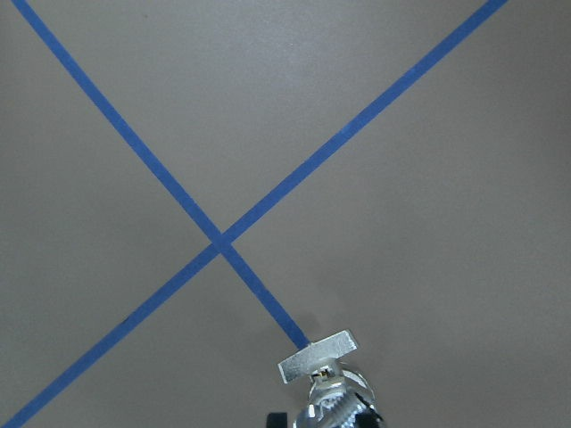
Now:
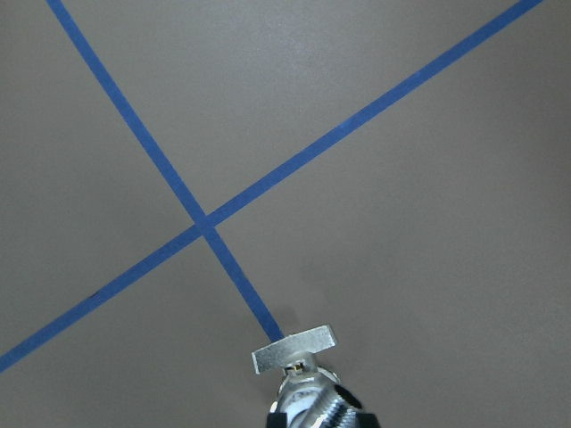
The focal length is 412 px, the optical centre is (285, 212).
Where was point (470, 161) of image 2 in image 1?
[474, 151]
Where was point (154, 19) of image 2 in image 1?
[149, 47]
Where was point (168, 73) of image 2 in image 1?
[169, 99]
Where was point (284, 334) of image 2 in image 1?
[308, 341]
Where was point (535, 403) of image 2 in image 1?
[563, 383]
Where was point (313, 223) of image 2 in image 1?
[325, 229]
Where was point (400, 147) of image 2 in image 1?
[402, 145]
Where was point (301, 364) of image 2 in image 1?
[325, 370]
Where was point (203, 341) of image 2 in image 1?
[233, 354]
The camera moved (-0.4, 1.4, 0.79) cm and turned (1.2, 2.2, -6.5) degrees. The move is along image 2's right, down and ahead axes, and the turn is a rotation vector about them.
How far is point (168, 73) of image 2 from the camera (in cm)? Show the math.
In image 1: (169, 99)
Lens distortion: small
Without the rotation = (169, 99) rotated by (-1.2, -2.2, 6.5) degrees = (166, 94)
Disparity in y = 94 − 73 = 21 px
Pixels from centre = 94 − 212 = -118 px
Depth = (focal length × move down − pixels from centre × move ahead) ÷ disparity = (412 × 1.4 − (-118) × 0.79) ÷ 21 = (576.8 − (-93.22)) ÷ 21 = 670.02 ÷ 21 = 31.9 cm
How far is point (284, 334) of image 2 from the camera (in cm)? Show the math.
In image 1: (308, 341)
Lens distortion: small
Without the rotation = (308, 341) rotated by (-1.2, -2.2, 6.5) degrees = (277, 351)
Disparity in y = 351 − 334 = 17 px
Pixels from centre = 351 − 212 = 139 px
Depth = (focal length × move down − pixels from centre × move ahead) ÷ disparity = (412 × 1.4 − 139 × 0.79) ÷ 17 = (576.8 − 109.81) ÷ 17 = 466.99 ÷ 17 = 27.5 cm
